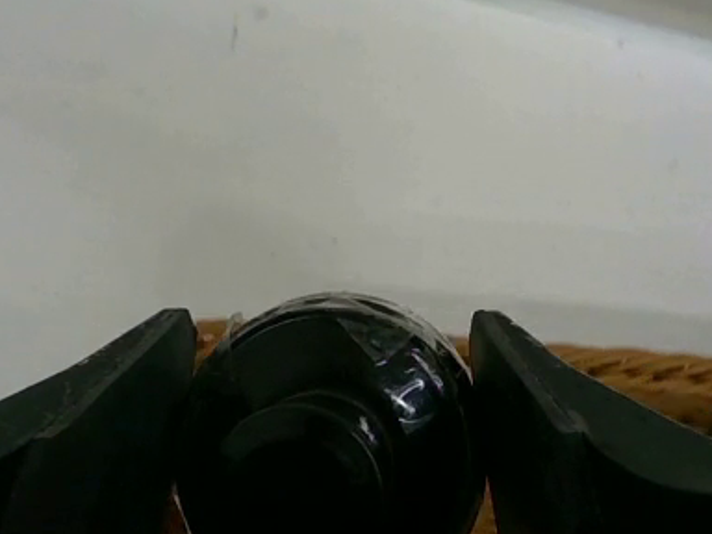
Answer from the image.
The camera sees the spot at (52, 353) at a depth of 33.1 cm.
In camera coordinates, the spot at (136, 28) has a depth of 39.6 cm.
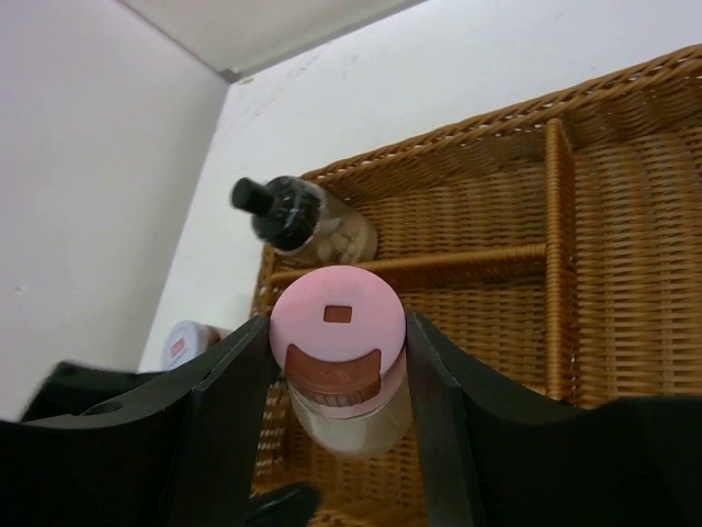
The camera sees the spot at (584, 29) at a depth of 34.7 cm.
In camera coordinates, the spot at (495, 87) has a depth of 38.5 cm.
